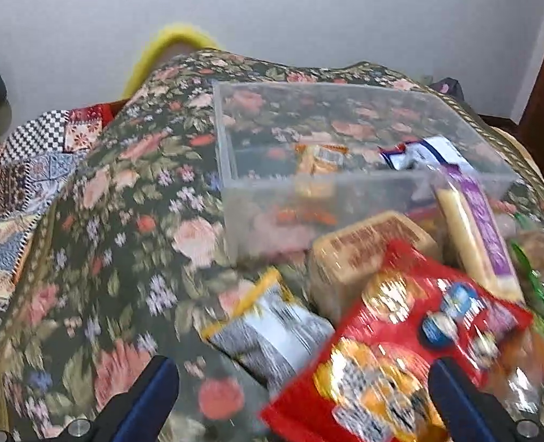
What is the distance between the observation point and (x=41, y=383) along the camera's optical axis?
0.650ft

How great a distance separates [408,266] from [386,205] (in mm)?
85

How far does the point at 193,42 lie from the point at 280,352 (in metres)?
1.446

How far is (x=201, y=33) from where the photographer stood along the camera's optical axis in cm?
125.3

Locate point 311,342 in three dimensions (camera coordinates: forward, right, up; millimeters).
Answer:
(174, 22, -67)

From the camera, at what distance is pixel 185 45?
4.185 feet

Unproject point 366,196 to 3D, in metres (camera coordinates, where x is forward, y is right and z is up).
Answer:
(0.221, 0.065, 0.018)

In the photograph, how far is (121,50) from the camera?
3.945 feet

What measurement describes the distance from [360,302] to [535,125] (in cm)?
233.4

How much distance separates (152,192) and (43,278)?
170mm

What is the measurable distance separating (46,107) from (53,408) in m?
1.566

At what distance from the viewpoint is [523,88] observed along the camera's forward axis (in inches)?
64.59

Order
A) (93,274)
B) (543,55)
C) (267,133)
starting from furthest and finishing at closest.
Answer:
(543,55) > (267,133) > (93,274)

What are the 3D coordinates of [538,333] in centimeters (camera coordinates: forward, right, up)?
(13.4, 15.1, -5.9)

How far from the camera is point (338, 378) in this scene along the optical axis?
0.133 meters

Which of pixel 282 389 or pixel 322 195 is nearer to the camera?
pixel 282 389

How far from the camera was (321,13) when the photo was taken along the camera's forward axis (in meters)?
1.283

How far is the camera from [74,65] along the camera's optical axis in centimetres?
116.7

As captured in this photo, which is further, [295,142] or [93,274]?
[295,142]

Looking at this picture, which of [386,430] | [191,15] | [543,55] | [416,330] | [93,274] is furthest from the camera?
[543,55]

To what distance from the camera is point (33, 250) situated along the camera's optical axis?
361 millimetres

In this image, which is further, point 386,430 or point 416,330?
point 416,330

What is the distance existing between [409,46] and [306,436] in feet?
5.924
